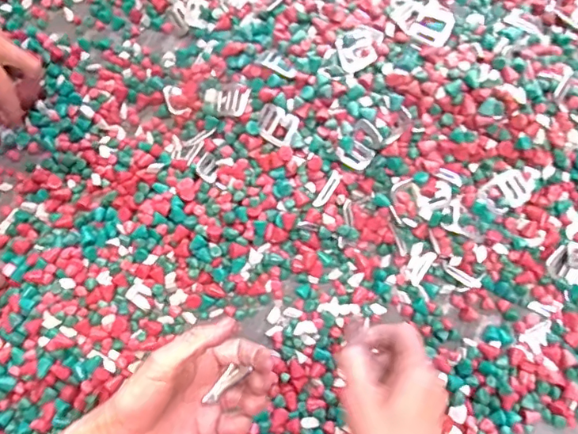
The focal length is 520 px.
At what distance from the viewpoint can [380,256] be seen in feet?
1.675

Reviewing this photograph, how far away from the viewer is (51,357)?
1.573 ft

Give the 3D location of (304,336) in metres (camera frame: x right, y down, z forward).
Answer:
(0.015, 0.114, 0.492)

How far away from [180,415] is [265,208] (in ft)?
0.683

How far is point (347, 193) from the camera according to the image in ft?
1.665

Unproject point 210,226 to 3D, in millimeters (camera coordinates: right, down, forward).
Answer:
(-77, 9, 506)

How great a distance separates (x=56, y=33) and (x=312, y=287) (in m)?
0.425

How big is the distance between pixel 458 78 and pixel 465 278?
18.9 centimetres

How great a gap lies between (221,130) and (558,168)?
33.6 centimetres

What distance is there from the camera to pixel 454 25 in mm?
506

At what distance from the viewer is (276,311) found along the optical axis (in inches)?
19.98

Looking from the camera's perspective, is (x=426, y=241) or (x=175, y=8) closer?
(x=426, y=241)

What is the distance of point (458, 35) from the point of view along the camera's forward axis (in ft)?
1.652

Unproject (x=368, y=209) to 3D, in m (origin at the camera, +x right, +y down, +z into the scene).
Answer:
(0.078, -0.007, 0.509)

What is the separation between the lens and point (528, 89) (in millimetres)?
485

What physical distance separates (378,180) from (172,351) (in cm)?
25.9

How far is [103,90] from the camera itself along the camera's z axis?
57.5 cm

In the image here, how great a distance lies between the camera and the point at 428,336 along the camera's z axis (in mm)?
491

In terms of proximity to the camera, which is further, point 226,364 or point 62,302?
point 62,302

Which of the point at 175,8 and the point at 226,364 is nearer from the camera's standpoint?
the point at 226,364

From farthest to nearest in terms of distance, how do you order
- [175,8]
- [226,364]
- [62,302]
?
[175,8], [62,302], [226,364]

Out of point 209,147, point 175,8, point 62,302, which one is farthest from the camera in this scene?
point 175,8

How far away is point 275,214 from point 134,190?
14.8 centimetres
